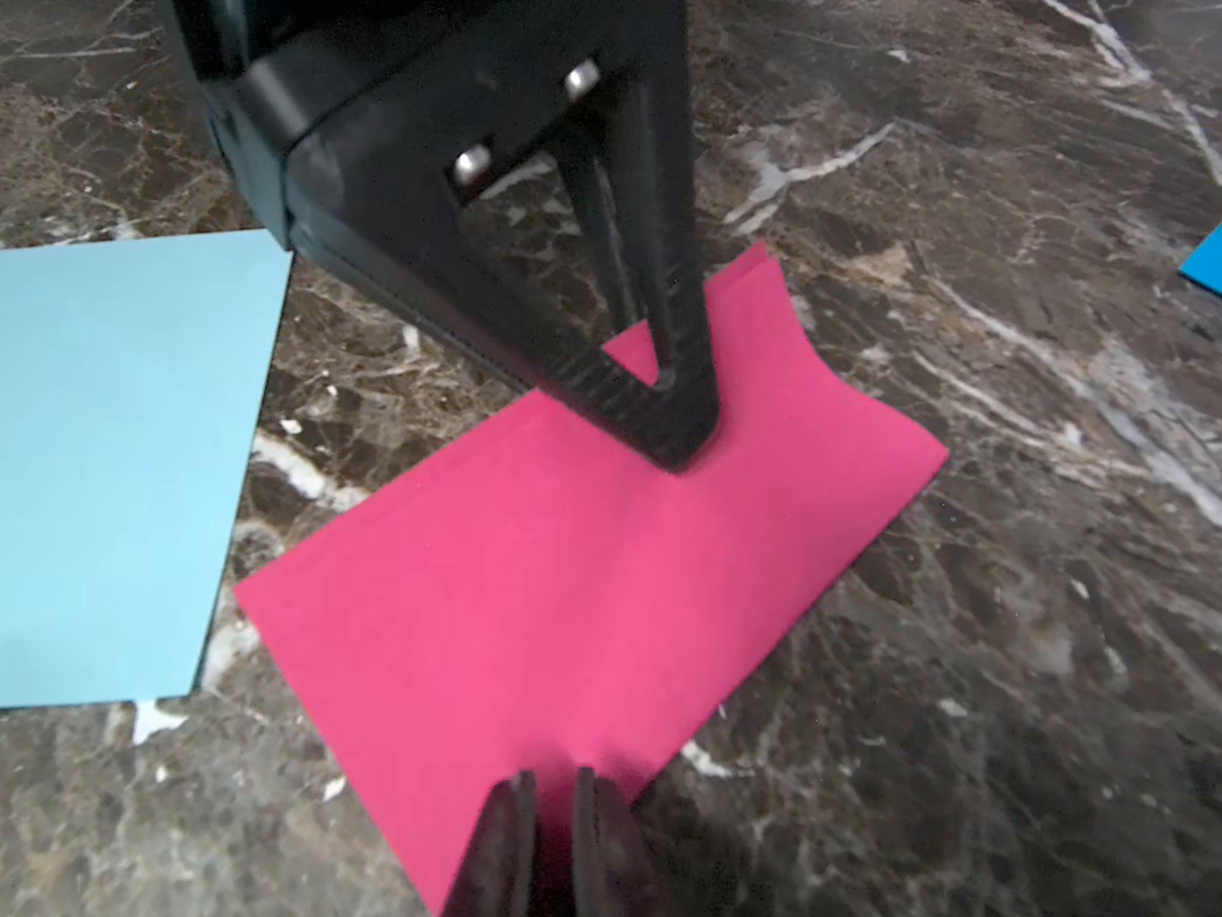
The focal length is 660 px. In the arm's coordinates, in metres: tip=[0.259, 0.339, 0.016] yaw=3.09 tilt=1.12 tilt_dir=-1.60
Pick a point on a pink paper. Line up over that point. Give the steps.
Pink paper: at (528, 619)
Where the gripper would land: (551, 813)
Error right in the picture ~ -0.003 m
Error up in the picture ~ 0.027 m
Picture right, in the arm's axes = (cos(yaw), sin(yaw)) = (cos(3.09), sin(3.09)) = (-0.999, 0.052)
Picture up, in the arm's axes = (-sin(yaw), cos(yaw)) = (-0.052, -0.999)
Move = error right * picture right + error up * picture up = -0.003 * (-0.999, 0.052) + 0.027 * (-0.052, -0.999) = (0.002, -0.027) m
Goal = tip + move = (0.259, 0.339) + (0.002, -0.027) = (0.261, 0.312) m
Distance to move = sqrt(0.002**2 + (-0.027)**2) = 0.027 m
Lined up before moving (within 0.02 m)? 0.027 >= 0.02, so no
